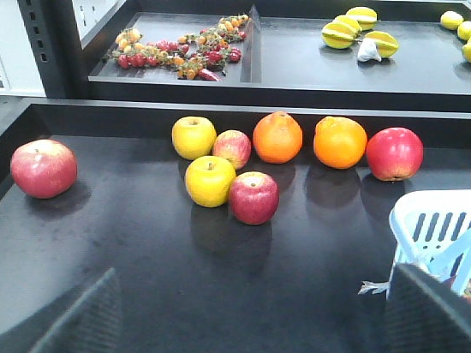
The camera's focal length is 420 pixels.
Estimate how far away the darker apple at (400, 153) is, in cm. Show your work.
Actual size ≈ 9.1 cm
Edges: (366, 153), (423, 153)
Apparent size = 423 - 366 = 57 px
Depth = focal length · actual size / apparent size = 420 · 9.1 / 57 = 67.1 cm
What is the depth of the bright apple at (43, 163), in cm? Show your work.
Actual size ≈ 9.1 cm
Edges: (43, 139), (43, 198)
Apparent size = 198 - 139 = 59 px
Depth = focal length · actual size / apparent size = 420 · 9.1 / 59 = 64.8 cm
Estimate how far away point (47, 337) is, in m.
0.083
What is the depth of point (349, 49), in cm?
123.5
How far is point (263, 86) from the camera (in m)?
0.874
